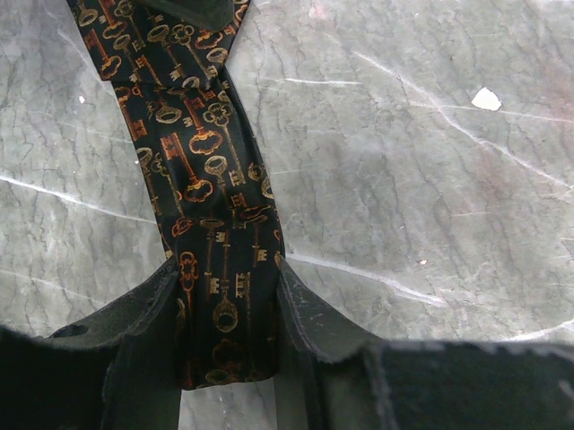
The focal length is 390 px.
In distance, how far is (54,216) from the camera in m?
0.172

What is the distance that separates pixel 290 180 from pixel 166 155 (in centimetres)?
5.4

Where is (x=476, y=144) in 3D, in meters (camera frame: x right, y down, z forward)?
(0.072, -0.027, 0.156)

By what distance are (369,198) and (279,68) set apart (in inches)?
2.79

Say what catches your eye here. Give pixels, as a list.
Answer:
- key-print tie [215, 179]
- long black fabric tie [215, 206]

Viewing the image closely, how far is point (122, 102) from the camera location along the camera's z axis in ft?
0.569

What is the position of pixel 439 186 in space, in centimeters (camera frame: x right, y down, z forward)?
(5.8, -1.1, 15.4)

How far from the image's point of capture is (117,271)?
163mm

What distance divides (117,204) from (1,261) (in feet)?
0.212

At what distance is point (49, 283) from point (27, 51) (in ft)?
0.417

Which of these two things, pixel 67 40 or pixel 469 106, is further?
pixel 67 40

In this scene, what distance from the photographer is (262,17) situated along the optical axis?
0.589 feet

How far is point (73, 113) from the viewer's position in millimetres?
182

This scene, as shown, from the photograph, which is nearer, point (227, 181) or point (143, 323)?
point (143, 323)

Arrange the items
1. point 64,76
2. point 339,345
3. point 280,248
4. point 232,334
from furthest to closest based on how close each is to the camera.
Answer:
point 64,76 > point 280,248 > point 232,334 > point 339,345

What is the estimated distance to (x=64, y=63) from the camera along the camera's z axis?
7.46 inches

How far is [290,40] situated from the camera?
175 millimetres

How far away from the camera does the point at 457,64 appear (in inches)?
6.44
